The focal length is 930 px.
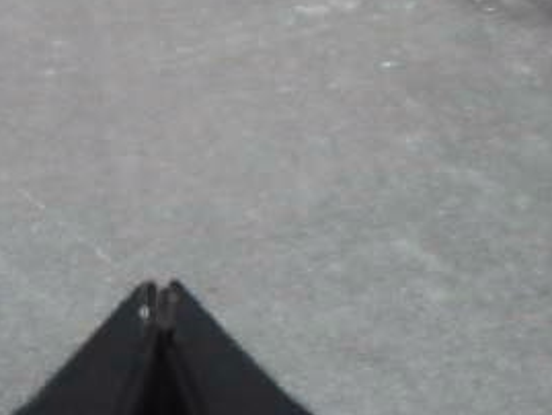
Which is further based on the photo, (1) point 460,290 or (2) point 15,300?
(1) point 460,290

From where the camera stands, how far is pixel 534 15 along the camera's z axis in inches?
17.47

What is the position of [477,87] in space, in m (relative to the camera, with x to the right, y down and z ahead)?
(0.082, -0.050, 0.392)

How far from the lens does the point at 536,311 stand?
0.30 metres

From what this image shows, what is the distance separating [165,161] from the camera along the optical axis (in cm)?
33.8

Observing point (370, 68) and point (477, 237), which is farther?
point (370, 68)

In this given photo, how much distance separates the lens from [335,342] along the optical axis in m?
0.28

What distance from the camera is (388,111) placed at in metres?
0.37

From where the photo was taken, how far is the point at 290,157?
34.6 cm

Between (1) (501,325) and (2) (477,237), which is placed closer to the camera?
(1) (501,325)

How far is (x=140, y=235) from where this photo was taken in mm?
307

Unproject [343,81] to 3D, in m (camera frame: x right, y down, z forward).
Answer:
(0.028, -0.052, 0.389)

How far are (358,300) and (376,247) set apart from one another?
0.03 metres

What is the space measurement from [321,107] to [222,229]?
3.32 inches

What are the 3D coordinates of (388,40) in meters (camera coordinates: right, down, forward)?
(0.050, -0.074, 0.418)

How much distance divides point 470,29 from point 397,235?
150 millimetres

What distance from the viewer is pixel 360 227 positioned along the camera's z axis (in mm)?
320

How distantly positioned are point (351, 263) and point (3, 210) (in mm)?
118

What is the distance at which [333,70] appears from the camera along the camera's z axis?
1.294 ft

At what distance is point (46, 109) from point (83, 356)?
267 mm

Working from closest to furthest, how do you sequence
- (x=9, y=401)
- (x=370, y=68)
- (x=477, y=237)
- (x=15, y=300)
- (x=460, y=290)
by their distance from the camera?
(x=9, y=401) → (x=15, y=300) → (x=460, y=290) → (x=477, y=237) → (x=370, y=68)

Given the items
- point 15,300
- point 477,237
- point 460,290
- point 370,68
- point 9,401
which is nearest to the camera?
point 9,401
